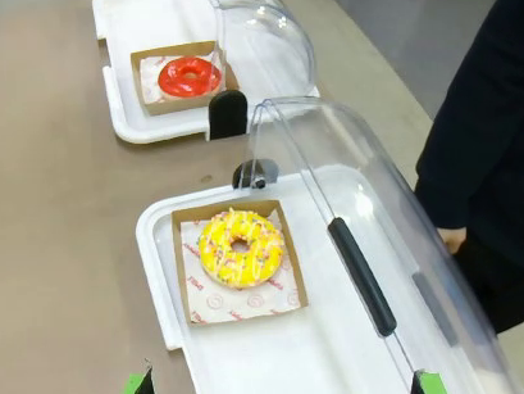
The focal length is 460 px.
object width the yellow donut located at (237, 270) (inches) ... 3.7
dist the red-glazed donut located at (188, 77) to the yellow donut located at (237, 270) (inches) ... 12.8
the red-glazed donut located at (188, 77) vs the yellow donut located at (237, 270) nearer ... yellow donut
